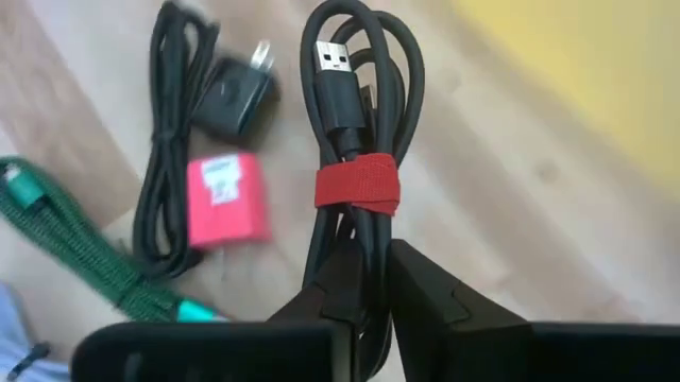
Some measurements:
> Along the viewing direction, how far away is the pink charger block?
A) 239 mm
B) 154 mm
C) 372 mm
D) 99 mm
B) 154 mm
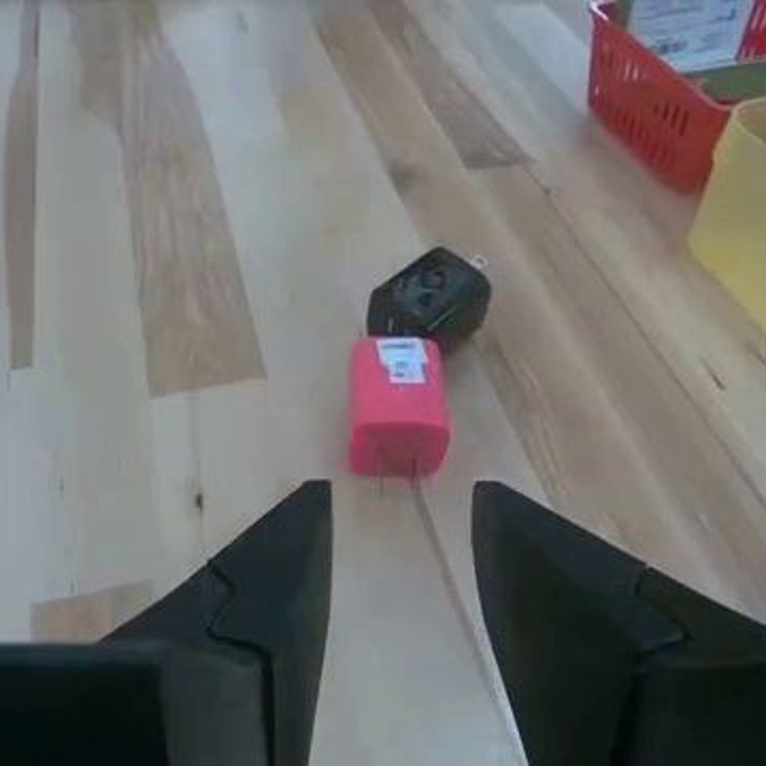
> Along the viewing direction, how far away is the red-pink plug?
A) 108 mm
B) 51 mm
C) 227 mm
C) 227 mm
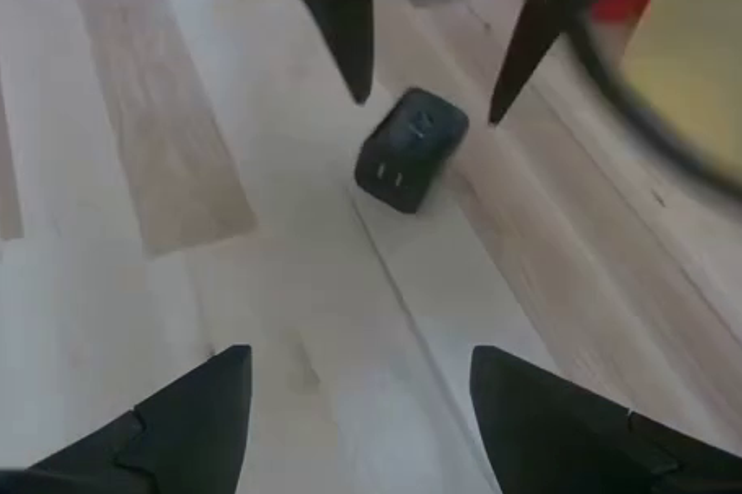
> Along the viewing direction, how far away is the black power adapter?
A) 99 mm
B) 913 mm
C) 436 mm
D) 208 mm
D) 208 mm
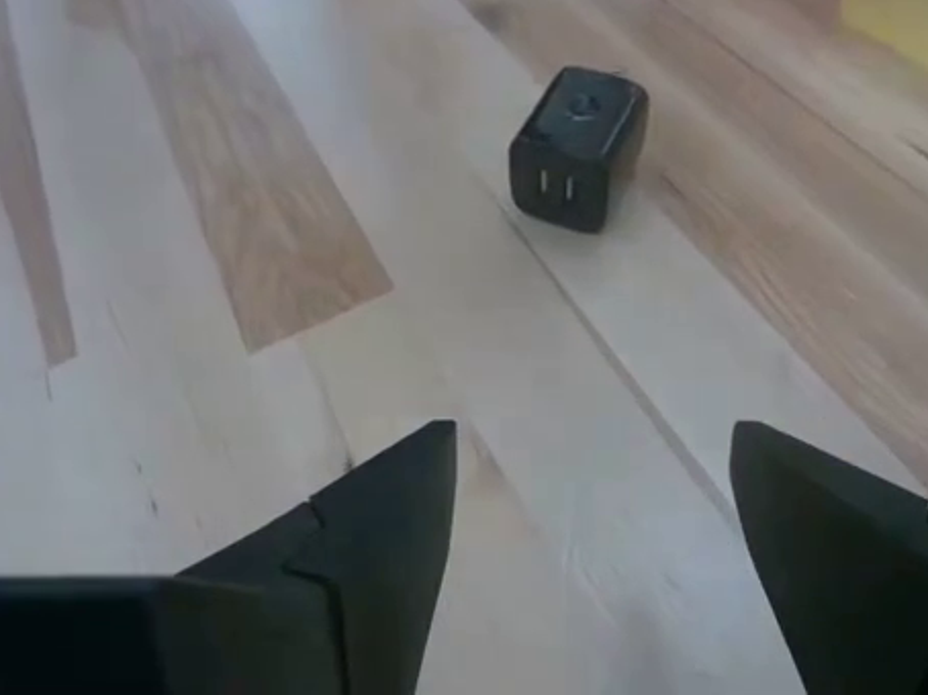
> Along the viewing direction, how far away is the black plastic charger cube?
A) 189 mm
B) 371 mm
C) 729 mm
A) 189 mm
